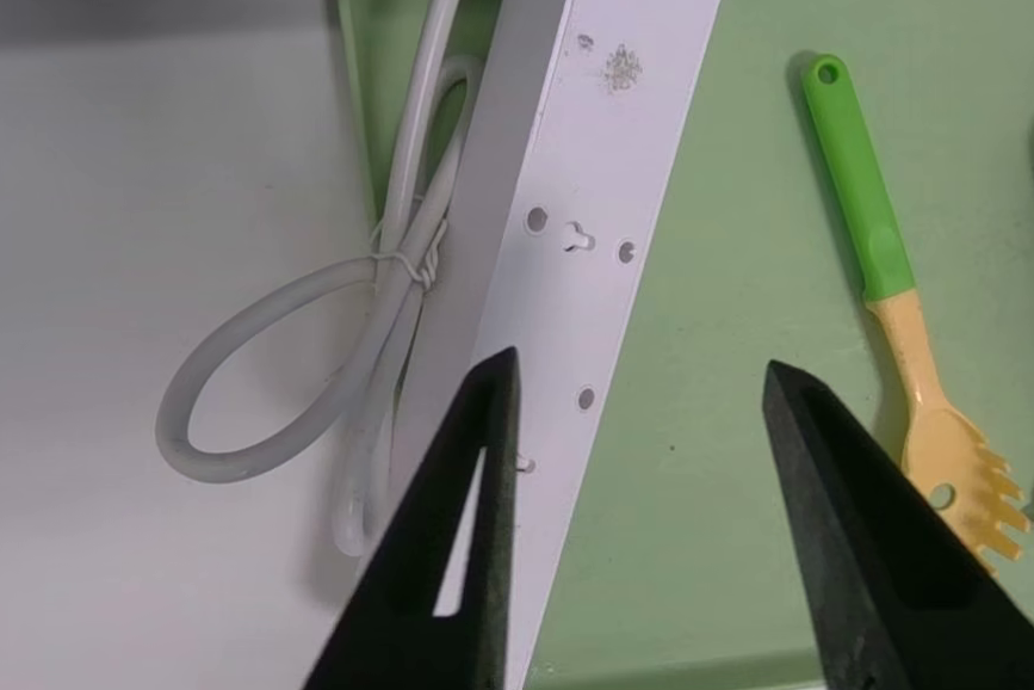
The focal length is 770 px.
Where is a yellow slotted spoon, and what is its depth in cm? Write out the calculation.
Location: (953, 468)
Opposite edges: (808, 107), (990, 548)
Size in the image = √((990 − 808)² + (548 − 107)²) = 477 px
Real size ≈ 16.1 cm
Depth = focal length × real size ÷ size in the image = 770 × 16.1 ÷ 477 = 26.0 cm
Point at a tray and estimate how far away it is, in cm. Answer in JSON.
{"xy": [990, 53], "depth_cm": 24.6}
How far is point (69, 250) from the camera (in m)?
0.236
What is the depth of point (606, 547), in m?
0.263
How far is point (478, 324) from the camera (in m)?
0.189
